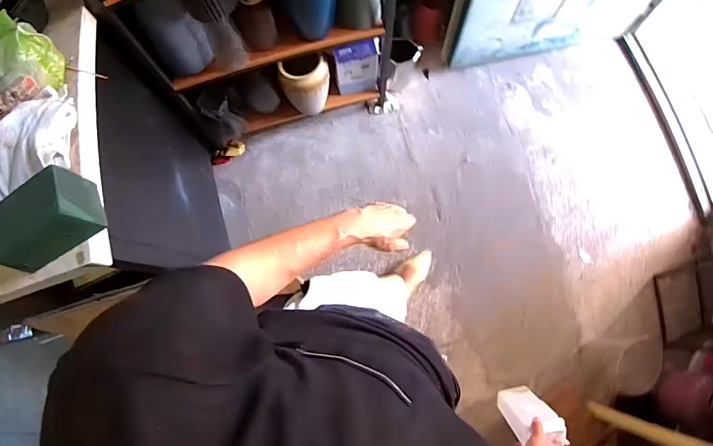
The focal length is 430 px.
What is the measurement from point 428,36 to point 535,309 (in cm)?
103.0

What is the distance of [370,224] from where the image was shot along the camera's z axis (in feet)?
1.726

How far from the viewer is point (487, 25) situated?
1.230 m

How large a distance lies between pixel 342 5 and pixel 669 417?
1522 mm

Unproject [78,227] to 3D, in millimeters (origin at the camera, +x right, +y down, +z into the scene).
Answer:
(-356, 9, 461)

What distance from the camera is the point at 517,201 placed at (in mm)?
1415

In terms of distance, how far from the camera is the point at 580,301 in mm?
1363

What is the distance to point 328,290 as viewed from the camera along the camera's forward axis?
63.4 centimetres

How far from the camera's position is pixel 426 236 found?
4.607 feet

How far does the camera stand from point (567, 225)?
1399 millimetres

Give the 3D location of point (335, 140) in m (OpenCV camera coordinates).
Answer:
(-0.073, -0.277, 1.425)

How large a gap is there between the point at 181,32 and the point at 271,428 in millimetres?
871

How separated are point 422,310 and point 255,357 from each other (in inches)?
47.04

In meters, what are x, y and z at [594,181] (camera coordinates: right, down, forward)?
(0.890, -0.147, 1.415)

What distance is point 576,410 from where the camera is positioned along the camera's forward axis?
113.4 centimetres

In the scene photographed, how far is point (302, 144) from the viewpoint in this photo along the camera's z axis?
1425 millimetres

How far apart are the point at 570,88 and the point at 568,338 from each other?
973 mm
